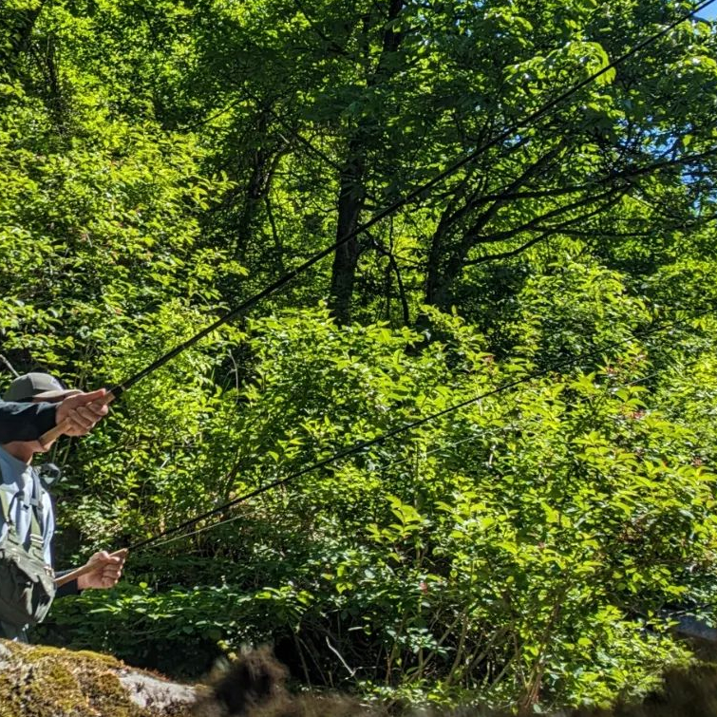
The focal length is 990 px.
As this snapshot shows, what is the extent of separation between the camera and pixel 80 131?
43.0 ft

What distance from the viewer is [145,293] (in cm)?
1056

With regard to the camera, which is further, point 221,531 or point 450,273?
point 450,273

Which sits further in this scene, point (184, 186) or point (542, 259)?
point (542, 259)

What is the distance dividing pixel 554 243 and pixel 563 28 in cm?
516

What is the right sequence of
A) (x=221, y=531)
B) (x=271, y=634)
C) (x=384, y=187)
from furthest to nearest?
1. (x=384, y=187)
2. (x=221, y=531)
3. (x=271, y=634)

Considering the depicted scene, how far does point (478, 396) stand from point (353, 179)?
9.63 metres

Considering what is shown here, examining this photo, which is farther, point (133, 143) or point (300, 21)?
point (300, 21)

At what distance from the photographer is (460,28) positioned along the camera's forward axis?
13.1 meters

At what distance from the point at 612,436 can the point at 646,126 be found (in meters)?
8.85

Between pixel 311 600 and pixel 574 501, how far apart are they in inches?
66.7

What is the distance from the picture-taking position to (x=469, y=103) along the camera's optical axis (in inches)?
493

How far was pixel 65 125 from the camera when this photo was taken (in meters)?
13.4

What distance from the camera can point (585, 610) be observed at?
16.3 ft

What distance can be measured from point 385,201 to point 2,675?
13003 millimetres

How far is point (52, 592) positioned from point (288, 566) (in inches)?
125

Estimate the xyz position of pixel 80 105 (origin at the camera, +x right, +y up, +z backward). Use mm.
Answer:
(-4083, 3703, -14280)

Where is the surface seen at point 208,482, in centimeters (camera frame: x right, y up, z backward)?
(-121, -100, -790)

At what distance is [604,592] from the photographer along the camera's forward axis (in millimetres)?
5237

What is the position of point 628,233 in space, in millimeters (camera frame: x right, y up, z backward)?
(4337, 2025, -16212)

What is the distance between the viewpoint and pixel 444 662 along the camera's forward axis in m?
5.86

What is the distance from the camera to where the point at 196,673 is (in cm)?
644

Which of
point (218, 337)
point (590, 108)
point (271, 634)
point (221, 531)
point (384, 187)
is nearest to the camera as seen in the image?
point (271, 634)
